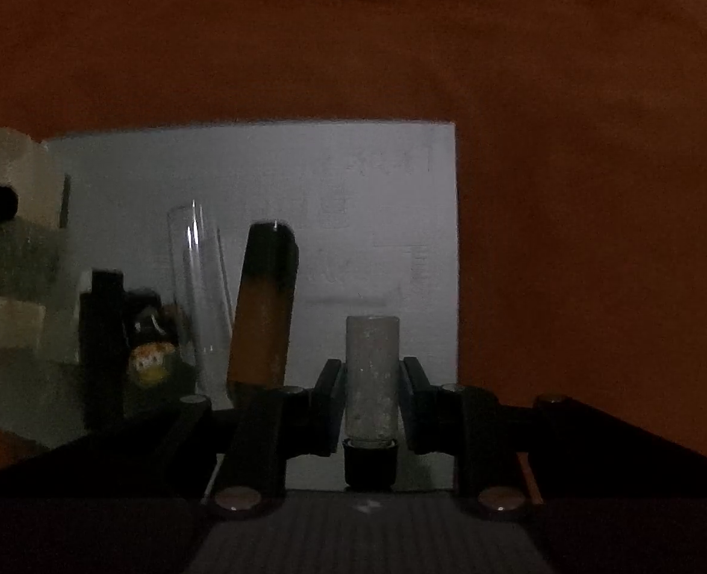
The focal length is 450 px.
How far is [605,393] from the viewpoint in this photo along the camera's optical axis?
0.284 metres

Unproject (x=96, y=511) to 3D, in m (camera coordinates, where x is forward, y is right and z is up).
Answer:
(0.051, -0.037, -0.032)

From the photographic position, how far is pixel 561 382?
0.958 ft

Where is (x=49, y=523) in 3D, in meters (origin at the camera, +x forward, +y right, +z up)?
(0.045, -0.043, -0.033)

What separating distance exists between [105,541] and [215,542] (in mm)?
15

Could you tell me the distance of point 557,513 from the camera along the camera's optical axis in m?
0.051

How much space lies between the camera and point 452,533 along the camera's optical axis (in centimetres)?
5.1

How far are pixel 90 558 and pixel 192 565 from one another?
0.55 inches

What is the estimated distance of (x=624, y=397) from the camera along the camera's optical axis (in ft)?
0.921

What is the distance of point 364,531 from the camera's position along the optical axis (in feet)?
0.172

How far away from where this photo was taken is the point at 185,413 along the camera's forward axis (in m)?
0.089

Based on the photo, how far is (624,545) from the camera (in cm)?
4.2

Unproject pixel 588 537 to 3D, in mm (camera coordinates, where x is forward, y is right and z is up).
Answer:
(45, 29, -33)

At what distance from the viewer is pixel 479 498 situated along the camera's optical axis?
0.188ft
